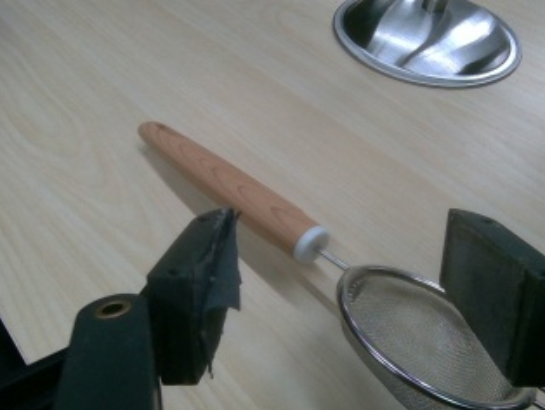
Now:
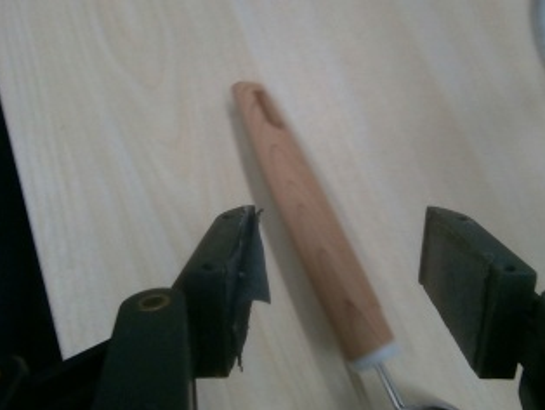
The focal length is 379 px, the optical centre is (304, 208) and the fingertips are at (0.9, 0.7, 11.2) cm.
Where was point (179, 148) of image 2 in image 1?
[107, 186]
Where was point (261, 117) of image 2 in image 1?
[166, 134]
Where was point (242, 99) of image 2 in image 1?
[148, 132]
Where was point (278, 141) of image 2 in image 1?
[183, 141]
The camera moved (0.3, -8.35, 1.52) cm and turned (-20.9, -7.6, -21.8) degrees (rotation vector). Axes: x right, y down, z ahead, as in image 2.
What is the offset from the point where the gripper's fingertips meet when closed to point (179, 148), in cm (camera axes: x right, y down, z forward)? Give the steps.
Same point in image 1: (107, 186)
Lens distortion: small
With the camera's turn undone = (107, 186) rotated by (20.9, 7.6, 21.8) degrees = (197, -24)
Shift in y = -24 - 148 = -172 px
Pixels from centre = -24 - 208 = -232 px
Depth = (focal length · move down - pixels from centre · move ahead) / shift = (379 · (-8.35) - (-232) · 1.52) / (-172) = (-3164.65 - (-352.64)) / (-172) = -2812.01 / (-172) = 16.3 cm
Right of the camera = (x - centre x) · depth / focal length = (179 - 304) · 16.3 / 379 = -5.4 cm
Down from the camera = (y - centre y) · depth / focal length = (148 - 208) · 16.3 / 379 = -2.6 cm
From the fingertips = (right, down, depth) - fingertips = (-5.4, -2.6, 16.3) - (0.9, 0.7, 11.2) = (-6.3, -3.3, 5.1) cm
Between the fingers? no
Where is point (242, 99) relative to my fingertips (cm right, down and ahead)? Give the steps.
Same point in image 1: (148, 132)
Lens distortion: small
With the camera's turn undone = (148, 132) rotated by (20.9, 7.6, 21.8) degrees = (253, -75)
Shift in y = -75 - 99 = -174 px
Pixels from centre = -75 - 208 = -283 px
Depth = (focal length · move down - pixels from centre · move ahead) / shift = (379 · (-8.35) - (-283) · 1.52) / (-174) = (-3164.65 - (-430.16)) / (-174) = -2734.49 / (-174) = 15.7 cm
Right of the camera = (x - centre x) · depth / focal length = (242 - 304) · 15.7 / 379 = -2.6 cm
Down from the camera = (y - centre y) · depth / focal length = (99 - 208) · 15.7 / 379 = -4.5 cm
From the fingertips = (right, down, depth) - fingertips = (-2.6, -4.5, 15.7) - (0.9, 0.7, 11.2) = (-3.5, -5.2, 4.5) cm
Between the fingers? no
